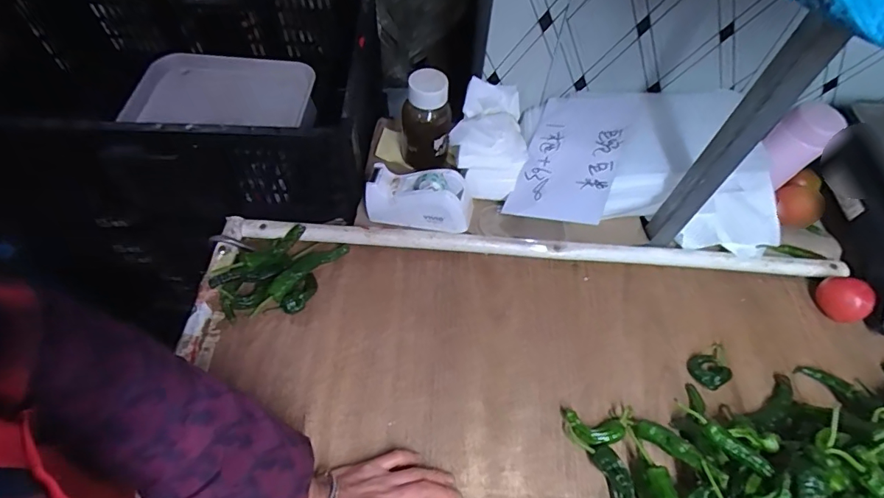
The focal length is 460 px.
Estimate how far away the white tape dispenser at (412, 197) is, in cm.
64.3
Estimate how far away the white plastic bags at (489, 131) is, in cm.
68.9
